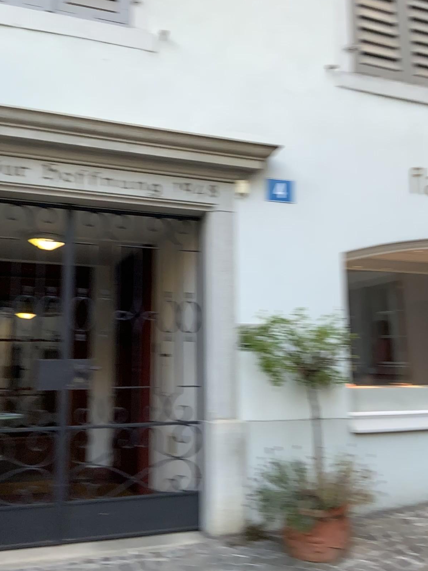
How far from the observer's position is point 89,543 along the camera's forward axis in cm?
325

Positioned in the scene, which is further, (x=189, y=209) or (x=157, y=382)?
(x=157, y=382)

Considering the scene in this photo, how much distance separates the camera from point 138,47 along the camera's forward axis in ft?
11.8

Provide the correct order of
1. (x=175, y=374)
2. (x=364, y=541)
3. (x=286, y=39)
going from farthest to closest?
(x=175, y=374) → (x=286, y=39) → (x=364, y=541)

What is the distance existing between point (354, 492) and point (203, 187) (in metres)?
1.95

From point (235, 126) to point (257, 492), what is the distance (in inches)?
89.9

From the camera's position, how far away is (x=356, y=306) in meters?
3.87

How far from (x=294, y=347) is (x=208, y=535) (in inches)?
48.4

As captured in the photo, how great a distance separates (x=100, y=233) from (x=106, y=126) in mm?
1216

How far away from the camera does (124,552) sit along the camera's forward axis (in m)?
3.18

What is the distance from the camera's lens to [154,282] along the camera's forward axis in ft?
16.3

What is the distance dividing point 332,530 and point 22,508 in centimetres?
167

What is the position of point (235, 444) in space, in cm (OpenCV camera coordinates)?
(13, 94, 344)

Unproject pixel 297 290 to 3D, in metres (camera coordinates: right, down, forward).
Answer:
(0.54, 0.03, 3.74)

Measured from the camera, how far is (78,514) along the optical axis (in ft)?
10.7

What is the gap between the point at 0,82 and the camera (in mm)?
3290

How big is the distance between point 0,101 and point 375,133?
2.53 metres

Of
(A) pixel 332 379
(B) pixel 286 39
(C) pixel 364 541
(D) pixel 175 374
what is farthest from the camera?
(D) pixel 175 374

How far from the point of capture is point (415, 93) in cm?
429

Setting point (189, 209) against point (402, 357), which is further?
point (402, 357)

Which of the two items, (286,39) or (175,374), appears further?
(175,374)

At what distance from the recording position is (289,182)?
3808 millimetres

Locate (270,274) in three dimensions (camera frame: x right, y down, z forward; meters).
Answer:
(0.36, -0.07, 3.70)
